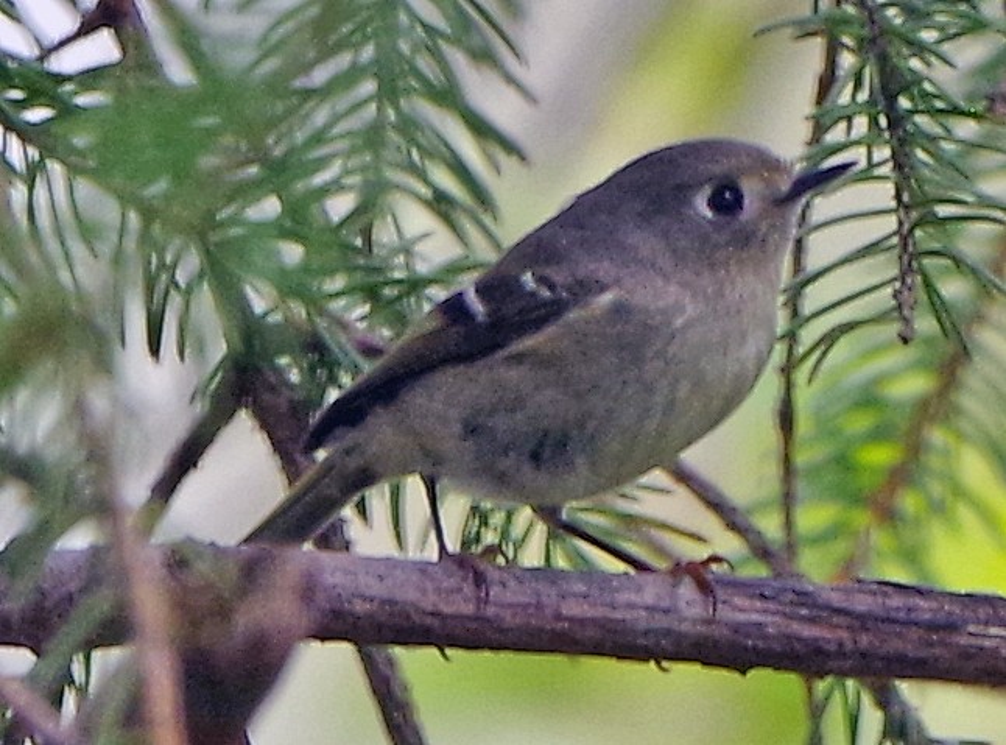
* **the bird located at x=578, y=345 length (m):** 0.096
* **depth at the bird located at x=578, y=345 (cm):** 35.1
